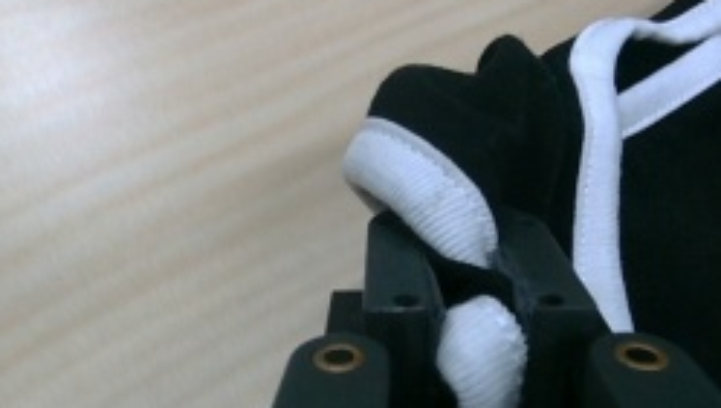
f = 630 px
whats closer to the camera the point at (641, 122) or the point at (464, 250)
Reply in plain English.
Pretty sure it's the point at (464, 250).
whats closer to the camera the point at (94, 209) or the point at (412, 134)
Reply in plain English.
Pretty sure it's the point at (412, 134).
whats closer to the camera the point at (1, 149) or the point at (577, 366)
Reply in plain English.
Pretty sure it's the point at (577, 366).
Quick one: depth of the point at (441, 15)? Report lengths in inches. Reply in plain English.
8.5 inches.
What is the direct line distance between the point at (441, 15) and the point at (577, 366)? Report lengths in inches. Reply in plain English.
approx 6.5 inches
